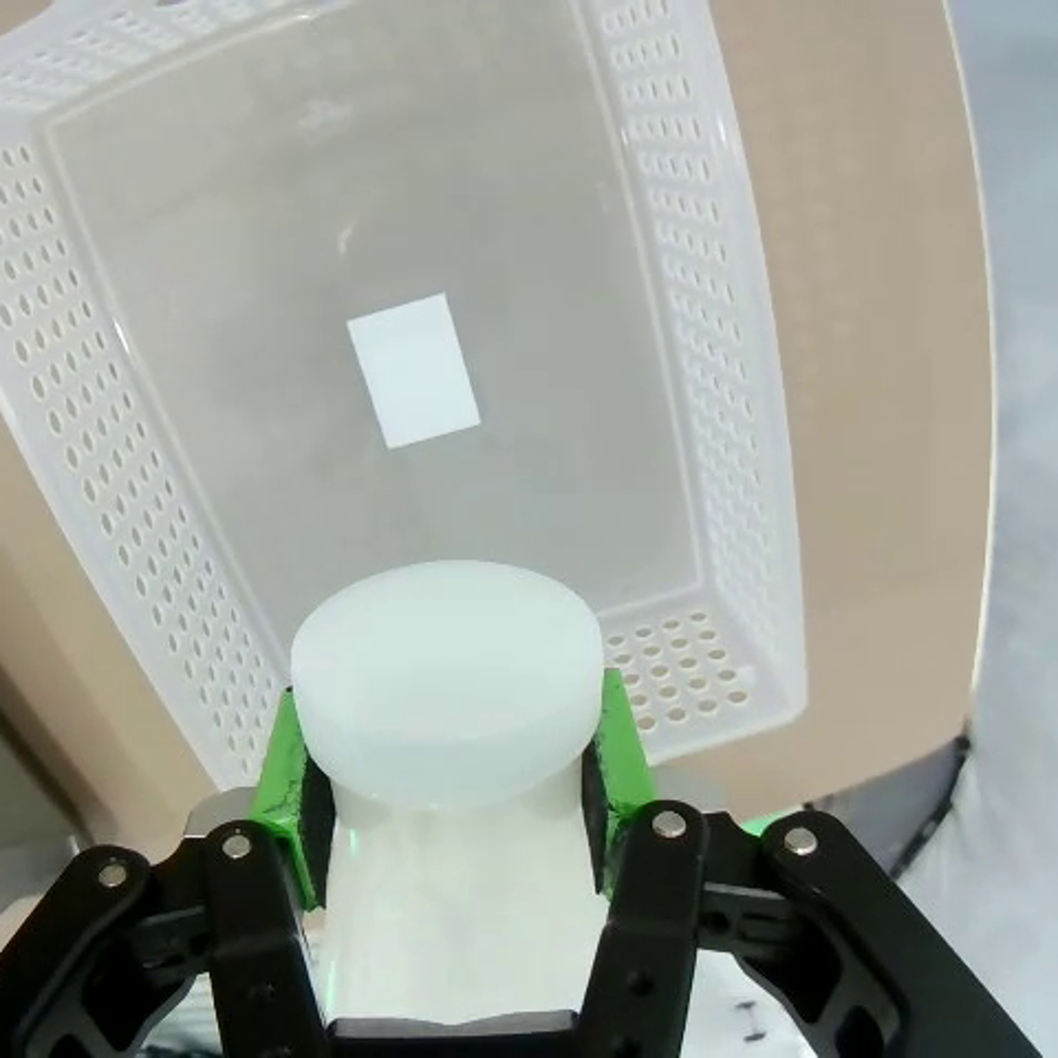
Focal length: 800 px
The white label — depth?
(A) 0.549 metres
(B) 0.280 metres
(B)
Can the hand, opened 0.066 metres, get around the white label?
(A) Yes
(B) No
(A)
